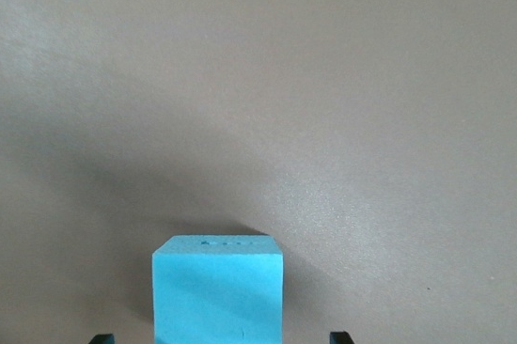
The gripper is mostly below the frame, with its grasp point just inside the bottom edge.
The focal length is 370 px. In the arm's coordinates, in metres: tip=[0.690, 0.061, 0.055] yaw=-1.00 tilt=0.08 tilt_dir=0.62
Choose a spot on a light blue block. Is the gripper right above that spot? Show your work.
Light blue block: at (217, 284)
Where the gripper would land: (223, 338)
Error right in the picture ≈ -0.002 m
Error up in the picture ≈ 0.024 m
Picture right, in the arm's axes = (cos(yaw), sin(yaw)) = (cos(-1.00), sin(-1.00)) = (0.540, -0.841)
Picture up, in the arm's axes = (-sin(yaw), cos(yaw)) = (0.841, 0.540)
Move = error right · picture right + error up · picture up = -0.002 · (0.540, -0.841) + 0.024 · (0.841, 0.540) = (0.019, 0.015) m
Target = tip + move = (0.690, 0.061) + (0.019, 0.015) = (0.709, 0.076) m
Distance to move = √(0.019² + 0.015²) = 0.024 m
Lined up (within 0.02 m)? 0.024 ≥ 0.02, so no
